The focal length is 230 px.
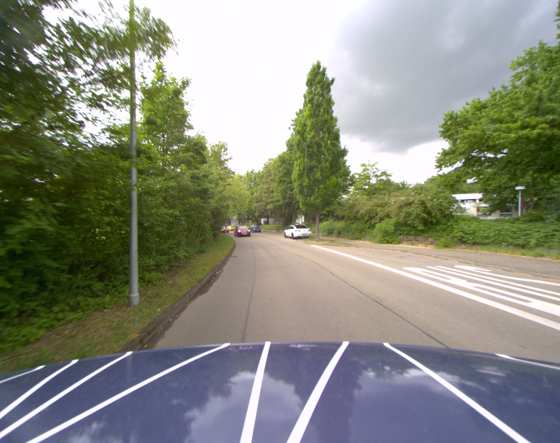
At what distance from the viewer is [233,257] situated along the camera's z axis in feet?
40.9

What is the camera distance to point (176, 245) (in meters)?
7.22

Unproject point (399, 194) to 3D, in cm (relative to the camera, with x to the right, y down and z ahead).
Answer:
(689, -154, 1383)

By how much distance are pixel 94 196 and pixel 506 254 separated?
44.0 ft

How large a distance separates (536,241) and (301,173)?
41.3 feet

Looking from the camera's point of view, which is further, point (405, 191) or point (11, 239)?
point (405, 191)

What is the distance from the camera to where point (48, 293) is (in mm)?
3172

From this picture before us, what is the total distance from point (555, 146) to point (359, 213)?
41.3 ft

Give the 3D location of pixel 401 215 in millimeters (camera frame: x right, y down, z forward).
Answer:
(7418, -381, 14633)

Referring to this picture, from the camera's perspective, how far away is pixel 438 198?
41.3 ft

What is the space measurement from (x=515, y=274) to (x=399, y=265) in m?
2.98

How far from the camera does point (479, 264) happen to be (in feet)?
26.8

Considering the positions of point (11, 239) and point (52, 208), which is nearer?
point (11, 239)

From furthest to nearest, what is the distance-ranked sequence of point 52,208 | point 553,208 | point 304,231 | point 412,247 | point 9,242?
point 304,231
point 412,247
point 553,208
point 52,208
point 9,242

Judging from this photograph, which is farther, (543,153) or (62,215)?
(543,153)

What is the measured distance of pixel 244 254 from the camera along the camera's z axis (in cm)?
1363

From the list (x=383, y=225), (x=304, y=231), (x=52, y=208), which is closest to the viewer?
(x=52, y=208)

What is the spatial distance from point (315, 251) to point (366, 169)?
48584mm

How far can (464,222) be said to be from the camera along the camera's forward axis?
1225cm

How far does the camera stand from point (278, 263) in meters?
10.0

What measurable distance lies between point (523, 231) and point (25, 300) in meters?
15.3

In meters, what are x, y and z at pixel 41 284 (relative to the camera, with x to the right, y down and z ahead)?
(-3.30, 0.86, 2.99)

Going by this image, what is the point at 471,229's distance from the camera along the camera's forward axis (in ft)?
38.5
